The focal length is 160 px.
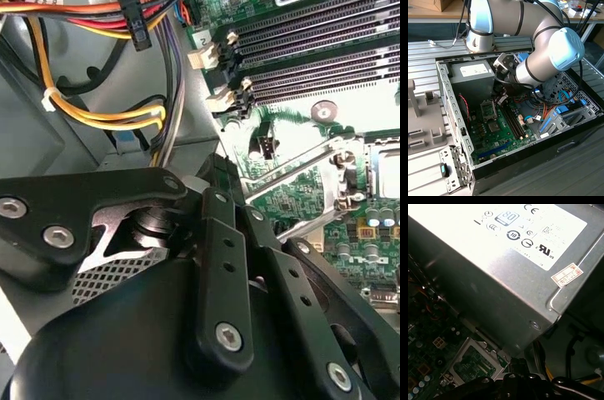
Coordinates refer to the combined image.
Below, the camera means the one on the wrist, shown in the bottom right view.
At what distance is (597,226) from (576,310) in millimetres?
139

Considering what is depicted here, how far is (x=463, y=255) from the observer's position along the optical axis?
75 millimetres

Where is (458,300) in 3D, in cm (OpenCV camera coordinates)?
(-4.9, -0.2, 16.5)

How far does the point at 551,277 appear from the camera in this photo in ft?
0.237

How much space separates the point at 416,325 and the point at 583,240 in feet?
0.656

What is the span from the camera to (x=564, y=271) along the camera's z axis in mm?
74

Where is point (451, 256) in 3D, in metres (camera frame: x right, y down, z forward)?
(-0.028, -0.024, 0.084)

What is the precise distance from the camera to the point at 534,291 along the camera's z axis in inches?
2.71

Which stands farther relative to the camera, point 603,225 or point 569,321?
point 569,321

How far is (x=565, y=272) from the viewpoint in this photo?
74 millimetres

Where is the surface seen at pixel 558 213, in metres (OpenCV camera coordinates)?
(0.029, -0.050, 0.090)

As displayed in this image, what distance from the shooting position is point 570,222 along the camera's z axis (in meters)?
0.088

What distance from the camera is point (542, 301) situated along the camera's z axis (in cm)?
6.7

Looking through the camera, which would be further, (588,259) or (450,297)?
(450,297)

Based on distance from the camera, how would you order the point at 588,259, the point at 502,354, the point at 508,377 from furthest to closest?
the point at 502,354
the point at 508,377
the point at 588,259

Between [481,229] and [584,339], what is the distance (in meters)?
0.198

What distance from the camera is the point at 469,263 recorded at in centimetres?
7.6

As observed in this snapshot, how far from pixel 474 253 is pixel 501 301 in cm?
2.7

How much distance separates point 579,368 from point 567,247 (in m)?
0.176

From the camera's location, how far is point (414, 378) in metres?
0.169

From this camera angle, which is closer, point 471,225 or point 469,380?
point 471,225

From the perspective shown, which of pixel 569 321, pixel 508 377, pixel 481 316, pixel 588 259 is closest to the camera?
pixel 588 259

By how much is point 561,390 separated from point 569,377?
11.6cm
